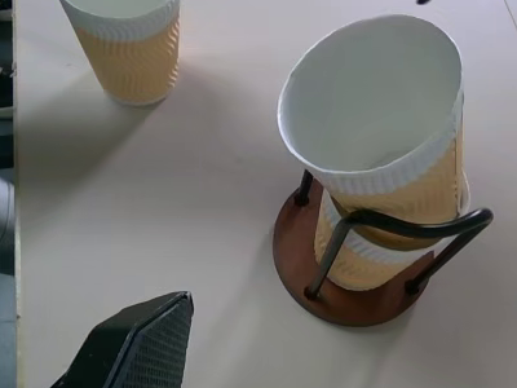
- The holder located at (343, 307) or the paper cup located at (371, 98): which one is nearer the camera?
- The paper cup
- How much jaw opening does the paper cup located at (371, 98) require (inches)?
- 2.9 inches
